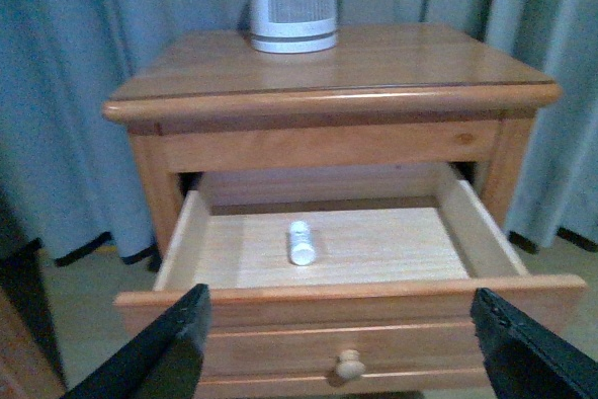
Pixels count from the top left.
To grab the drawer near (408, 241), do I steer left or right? right
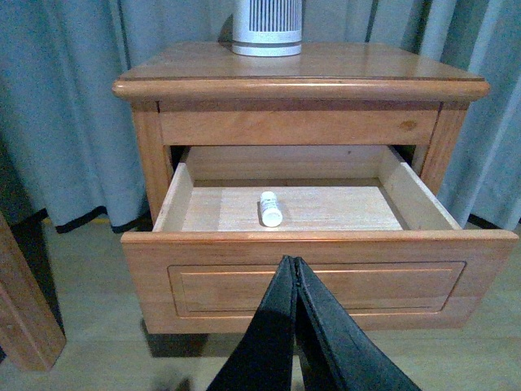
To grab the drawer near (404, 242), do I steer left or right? right
